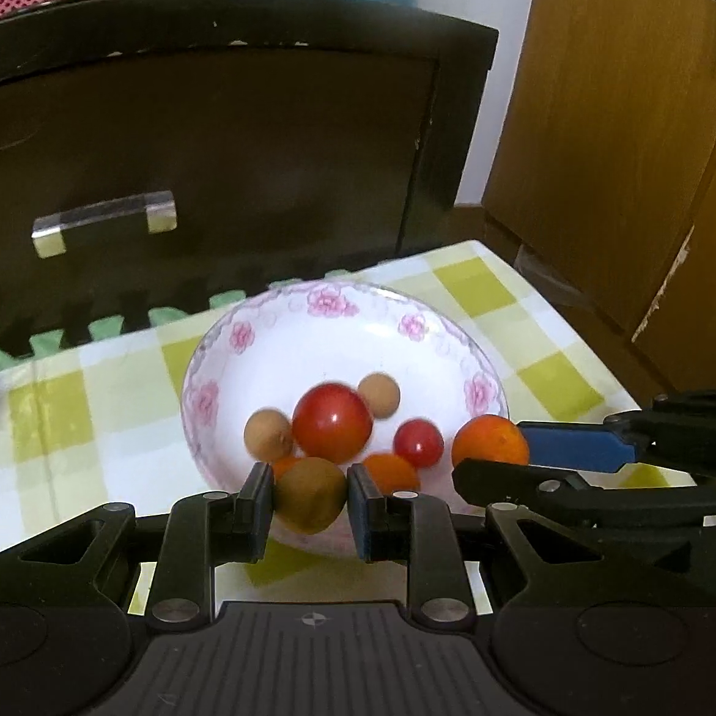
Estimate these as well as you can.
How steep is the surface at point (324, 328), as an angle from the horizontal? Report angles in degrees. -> 26 degrees.
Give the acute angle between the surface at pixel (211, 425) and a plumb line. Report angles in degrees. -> 45 degrees.
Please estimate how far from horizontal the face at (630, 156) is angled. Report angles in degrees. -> 87 degrees.
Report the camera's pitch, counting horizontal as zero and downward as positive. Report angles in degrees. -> 49 degrees.
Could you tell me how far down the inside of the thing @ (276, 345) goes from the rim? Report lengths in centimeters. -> 2.9 cm.
